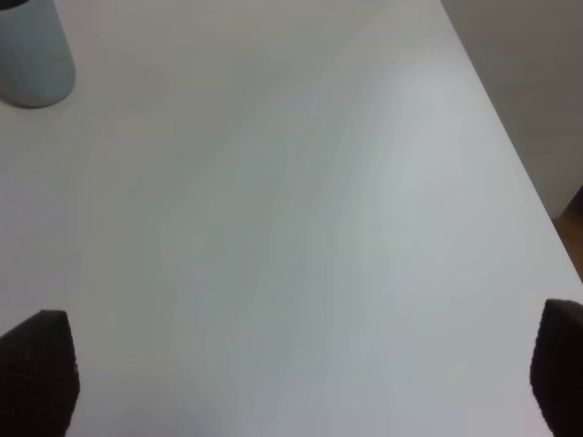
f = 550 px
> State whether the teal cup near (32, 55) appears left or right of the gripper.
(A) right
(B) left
B
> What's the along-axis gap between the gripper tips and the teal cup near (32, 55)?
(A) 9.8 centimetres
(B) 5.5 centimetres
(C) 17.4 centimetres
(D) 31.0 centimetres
D
